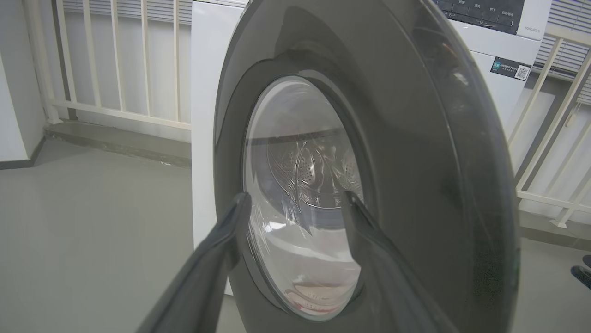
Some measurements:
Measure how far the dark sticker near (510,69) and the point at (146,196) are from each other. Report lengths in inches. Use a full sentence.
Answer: The point at (146,196) lies at a distance from the dark sticker near (510,69) of about 45.8 in.
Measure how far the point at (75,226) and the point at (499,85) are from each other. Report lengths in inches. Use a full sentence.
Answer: The point at (499,85) lies at a distance from the point at (75,226) of about 46.5 in.
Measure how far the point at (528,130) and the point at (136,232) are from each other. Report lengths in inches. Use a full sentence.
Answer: The point at (136,232) lies at a distance from the point at (528,130) of about 75.7 in.
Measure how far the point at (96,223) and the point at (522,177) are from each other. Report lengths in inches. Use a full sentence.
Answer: The point at (522,177) lies at a distance from the point at (96,223) of about 79.8 in.
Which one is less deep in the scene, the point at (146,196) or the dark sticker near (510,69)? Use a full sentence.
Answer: Comparing the point at (146,196) and the dark sticker near (510,69), the smaller distance from the camera belongs to the dark sticker near (510,69).
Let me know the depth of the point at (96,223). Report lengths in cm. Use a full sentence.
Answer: The camera sees the point at (96,223) at a depth of 74.4 cm.
